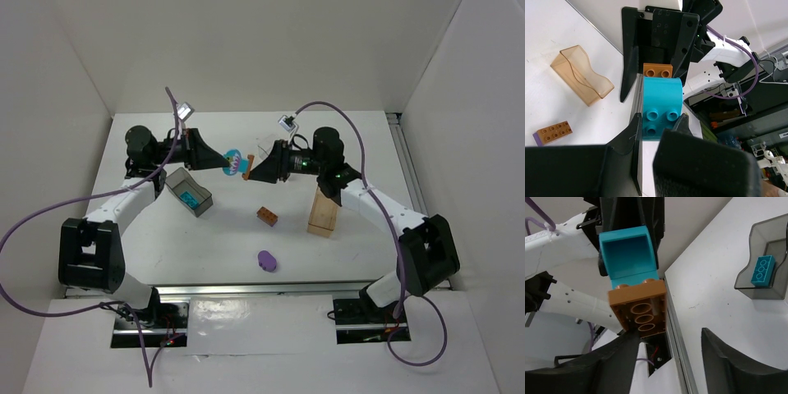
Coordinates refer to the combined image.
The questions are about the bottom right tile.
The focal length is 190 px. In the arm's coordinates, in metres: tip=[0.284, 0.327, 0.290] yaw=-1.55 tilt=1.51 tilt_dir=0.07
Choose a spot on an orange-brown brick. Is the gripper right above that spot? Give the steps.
Orange-brown brick: pixel (639, 310)
Spot straight below the gripper: (669, 330)
Gap right in the image ≈ 0.016 m, after correcting for the viewing angle (in raw pixels, the point is left of the landing spot)
Gap up in the image ≈ -0.007 m, after correcting for the viewing angle (in raw pixels, the point is above the landing spot)
Image right, in the arm's axes = (cos(yaw), sin(yaw)) = (cos(-1.55), sin(-1.55)) = (0.021, -1.000)
Image up, in the arm's axes = (-sin(yaw), cos(yaw)) = (1.000, 0.021)
Move = gap right · image right + gap up · image up = 0.016 · (0.021, -1.000) + (-0.007) · (1.000, 0.021) = (-0.007, -0.016) m
Goal = tip + move = (0.284, 0.327) + (-0.007, -0.016) = (0.277, 0.311) m
Distance to move = √((-0.007)² + (-0.016)²) = 0.017 m
Lined up (within 0.02 m)? 0.017 < 0.02, so yes
